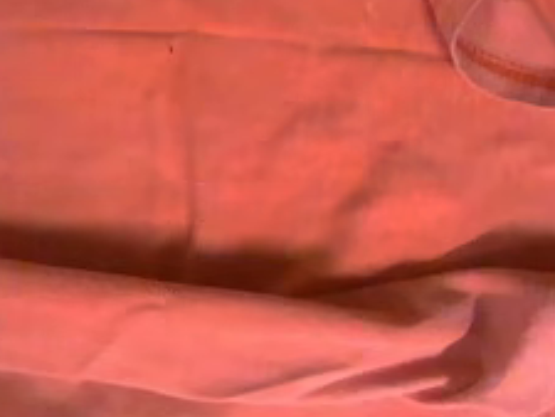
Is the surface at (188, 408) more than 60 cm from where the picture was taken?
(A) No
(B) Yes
A

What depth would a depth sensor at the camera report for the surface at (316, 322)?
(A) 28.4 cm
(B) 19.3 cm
A

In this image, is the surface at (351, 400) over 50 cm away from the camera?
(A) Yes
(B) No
B

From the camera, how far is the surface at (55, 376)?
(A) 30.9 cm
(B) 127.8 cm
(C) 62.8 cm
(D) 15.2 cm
A

